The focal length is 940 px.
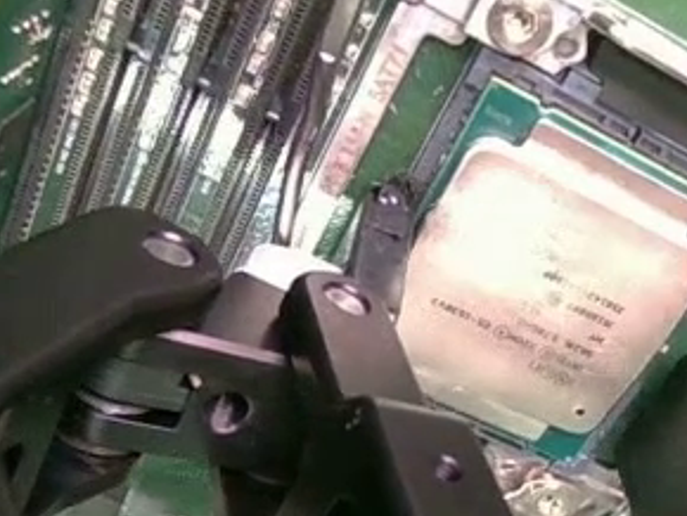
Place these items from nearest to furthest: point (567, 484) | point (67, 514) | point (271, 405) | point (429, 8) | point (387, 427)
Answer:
point (387, 427), point (271, 405), point (429, 8), point (567, 484), point (67, 514)

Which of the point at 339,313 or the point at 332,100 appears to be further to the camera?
the point at 332,100

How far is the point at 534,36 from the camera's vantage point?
127 millimetres

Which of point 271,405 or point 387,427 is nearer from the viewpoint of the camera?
point 387,427

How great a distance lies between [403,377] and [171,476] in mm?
85

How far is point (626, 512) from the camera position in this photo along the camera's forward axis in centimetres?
16.4

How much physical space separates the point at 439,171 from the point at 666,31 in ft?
0.122

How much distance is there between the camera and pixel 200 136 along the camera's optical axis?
0.142m

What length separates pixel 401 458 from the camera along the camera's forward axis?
8.4 cm

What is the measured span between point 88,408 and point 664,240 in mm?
83

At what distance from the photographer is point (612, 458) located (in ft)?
0.521

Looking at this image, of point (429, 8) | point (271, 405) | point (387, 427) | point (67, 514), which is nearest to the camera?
point (387, 427)

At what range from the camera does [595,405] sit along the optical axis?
149 mm

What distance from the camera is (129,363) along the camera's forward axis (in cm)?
10.4

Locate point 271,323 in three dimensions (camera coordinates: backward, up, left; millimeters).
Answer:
(-118, -8, 9)

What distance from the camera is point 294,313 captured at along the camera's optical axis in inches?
4.49

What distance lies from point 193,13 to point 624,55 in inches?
2.34

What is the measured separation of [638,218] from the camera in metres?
0.134

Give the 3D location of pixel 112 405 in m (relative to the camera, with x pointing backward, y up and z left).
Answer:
(-0.106, -0.016, 0.025)

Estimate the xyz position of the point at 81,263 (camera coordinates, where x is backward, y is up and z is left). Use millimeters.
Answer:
(-102, -1, 27)

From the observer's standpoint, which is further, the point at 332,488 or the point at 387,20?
the point at 387,20

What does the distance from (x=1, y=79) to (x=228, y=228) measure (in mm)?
40

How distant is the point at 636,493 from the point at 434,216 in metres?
0.055
